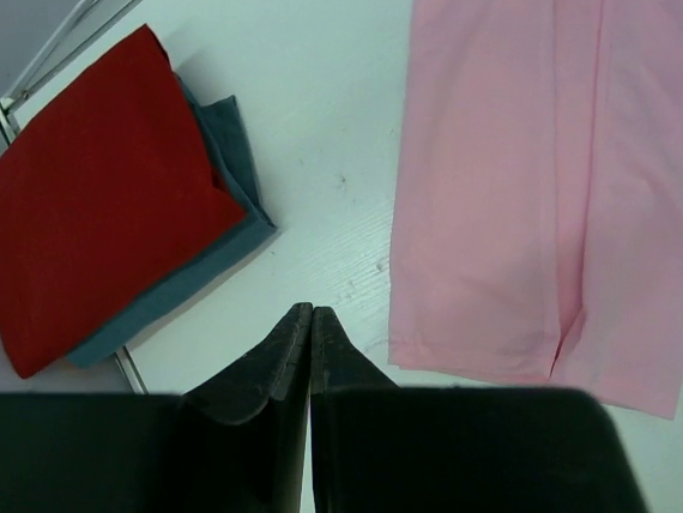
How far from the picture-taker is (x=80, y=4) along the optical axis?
0.51 m

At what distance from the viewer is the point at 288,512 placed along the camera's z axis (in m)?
0.07

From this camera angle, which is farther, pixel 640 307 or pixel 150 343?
pixel 150 343

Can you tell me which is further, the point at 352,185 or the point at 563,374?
the point at 352,185

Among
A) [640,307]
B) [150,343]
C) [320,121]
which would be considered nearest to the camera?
[640,307]

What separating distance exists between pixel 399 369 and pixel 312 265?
4.84 inches

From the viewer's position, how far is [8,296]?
0.43m

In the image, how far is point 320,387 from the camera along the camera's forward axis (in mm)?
81

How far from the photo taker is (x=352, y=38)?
16.81 inches

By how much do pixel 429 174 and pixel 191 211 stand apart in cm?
20.3

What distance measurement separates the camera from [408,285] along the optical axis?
413 millimetres

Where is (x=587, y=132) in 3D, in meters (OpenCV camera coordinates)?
(0.196, -0.099, 0.375)

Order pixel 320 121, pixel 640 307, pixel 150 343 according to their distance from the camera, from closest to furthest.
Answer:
pixel 640 307
pixel 320 121
pixel 150 343

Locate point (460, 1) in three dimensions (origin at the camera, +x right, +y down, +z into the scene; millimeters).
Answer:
(102, -218, 400)

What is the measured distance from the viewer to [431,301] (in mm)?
407

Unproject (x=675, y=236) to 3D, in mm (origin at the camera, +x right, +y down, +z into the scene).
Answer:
(255, -15, 360)

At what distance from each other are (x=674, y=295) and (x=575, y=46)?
0.21m

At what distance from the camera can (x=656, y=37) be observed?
36.1 cm

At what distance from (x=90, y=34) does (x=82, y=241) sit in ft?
0.88

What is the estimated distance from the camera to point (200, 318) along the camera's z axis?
1.535 feet

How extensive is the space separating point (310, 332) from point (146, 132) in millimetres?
329

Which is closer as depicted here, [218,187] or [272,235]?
[218,187]

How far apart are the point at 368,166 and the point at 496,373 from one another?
0.690ft
